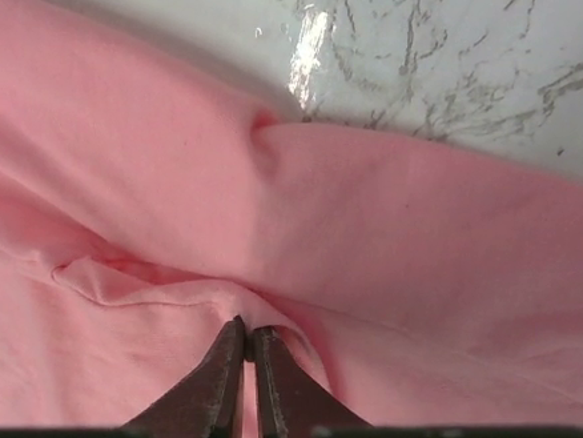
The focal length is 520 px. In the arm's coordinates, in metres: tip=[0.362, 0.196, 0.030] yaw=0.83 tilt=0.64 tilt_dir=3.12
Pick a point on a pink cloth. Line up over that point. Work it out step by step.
Pink cloth: pixel (61, 204)
Spot straight below the gripper: (249, 334)
Gap right in the picture ≈ -0.075 m
Gap up in the picture ≈ 0.027 m
Picture right, in the arm's axes = (cos(yaw), sin(yaw)) = (cos(0.83), sin(0.83)) = (0.675, 0.738)
Picture up, in the arm's axes = (-sin(yaw), cos(yaw)) = (-0.738, 0.675)
Move = gap right * picture right + gap up * picture up = -0.075 * (0.675, 0.738) + 0.027 * (-0.738, 0.675) = (-0.071, -0.037) m
New position = tip + move = (0.362, 0.196) + (-0.071, -0.037) = (0.291, 0.159) m
Distance to move = sqrt((-0.071)^2 + (-0.037)^2) = 0.080 m
Lined up already (within 0.02 m)? 0.080 >= 0.02, so no
